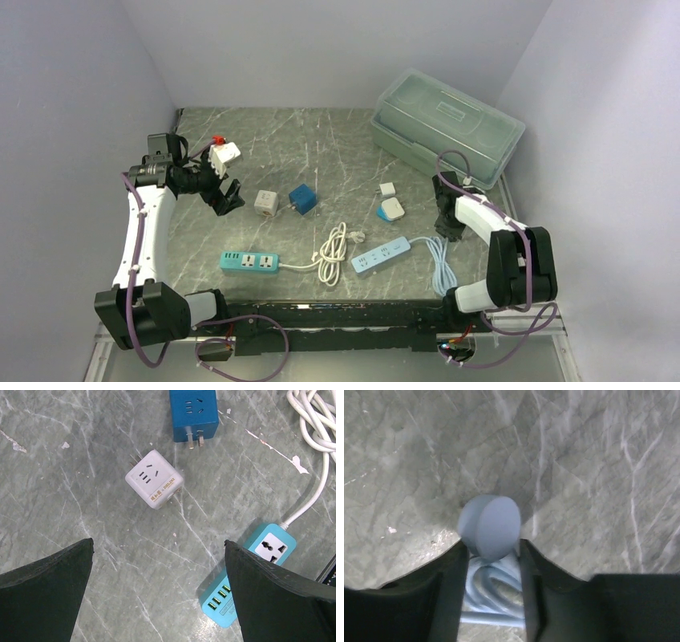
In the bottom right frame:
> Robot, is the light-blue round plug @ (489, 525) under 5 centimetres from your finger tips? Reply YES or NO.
YES
